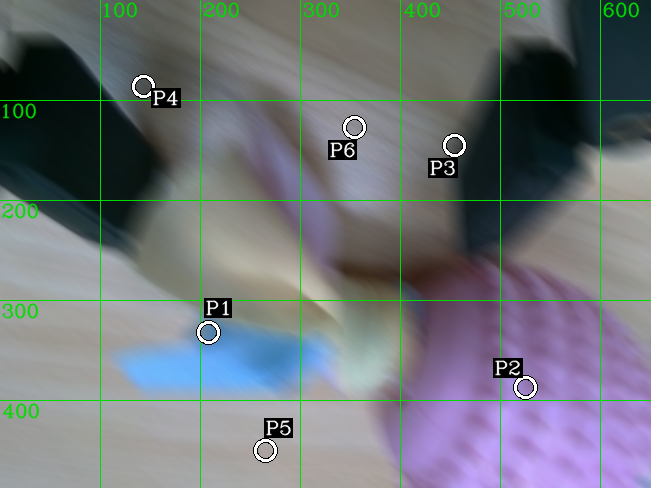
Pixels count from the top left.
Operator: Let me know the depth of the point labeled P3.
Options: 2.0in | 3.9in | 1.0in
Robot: 3.9in
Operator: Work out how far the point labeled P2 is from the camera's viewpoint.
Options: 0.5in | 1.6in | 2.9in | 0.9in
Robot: 2.9in
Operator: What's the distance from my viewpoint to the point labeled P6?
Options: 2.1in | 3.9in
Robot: 3.9in
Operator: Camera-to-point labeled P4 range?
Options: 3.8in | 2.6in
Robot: 3.8in
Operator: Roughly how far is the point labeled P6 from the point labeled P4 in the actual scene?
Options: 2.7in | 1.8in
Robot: 1.8in
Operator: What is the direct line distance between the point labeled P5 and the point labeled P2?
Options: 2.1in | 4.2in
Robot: 4.2in
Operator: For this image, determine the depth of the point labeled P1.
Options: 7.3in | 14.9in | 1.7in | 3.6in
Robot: 3.6in
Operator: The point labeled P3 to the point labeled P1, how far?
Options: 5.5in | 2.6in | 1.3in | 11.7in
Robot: 2.6in
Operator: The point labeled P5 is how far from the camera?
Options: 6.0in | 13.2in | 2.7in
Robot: 6.0in
